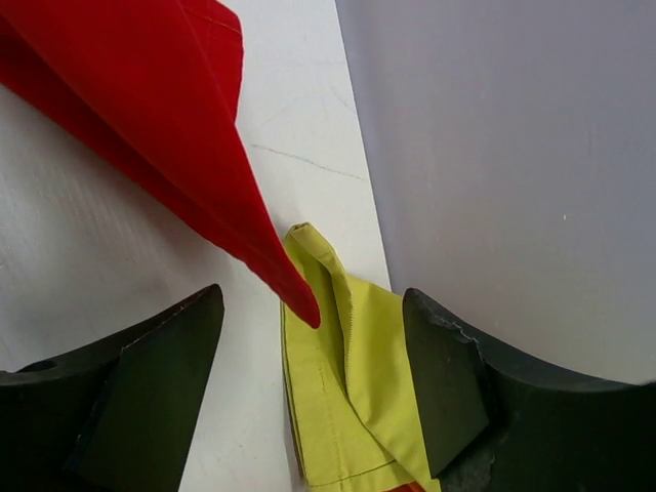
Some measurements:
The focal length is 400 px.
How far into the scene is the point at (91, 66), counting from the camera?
0.111 m

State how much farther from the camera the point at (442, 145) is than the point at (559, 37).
0.060 m

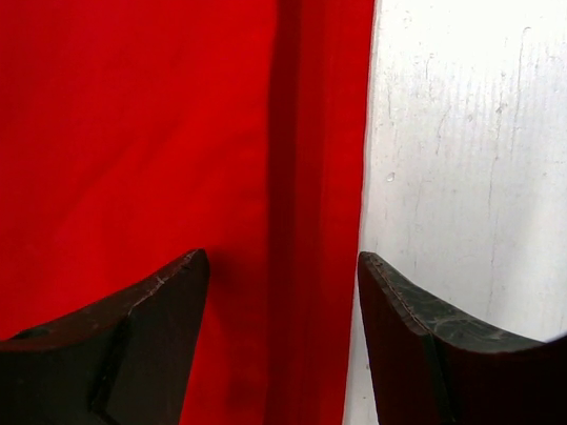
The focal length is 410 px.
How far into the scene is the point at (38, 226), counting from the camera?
0.180 m

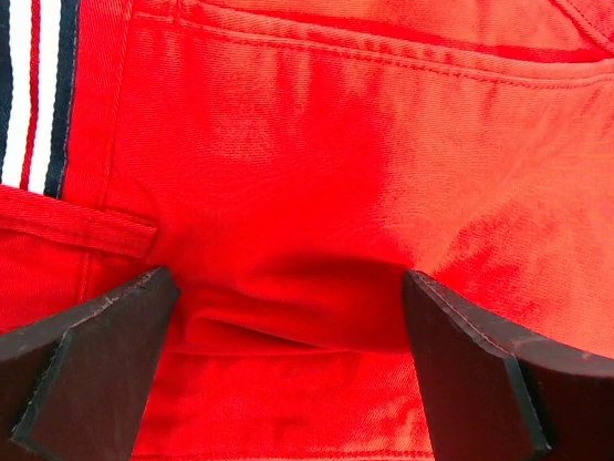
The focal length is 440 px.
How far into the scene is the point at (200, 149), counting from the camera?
0.130 m

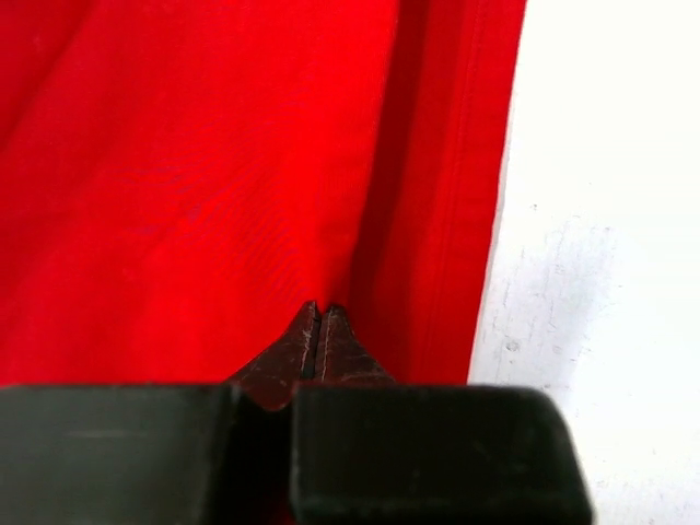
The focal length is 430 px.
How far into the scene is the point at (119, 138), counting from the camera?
0.178 m

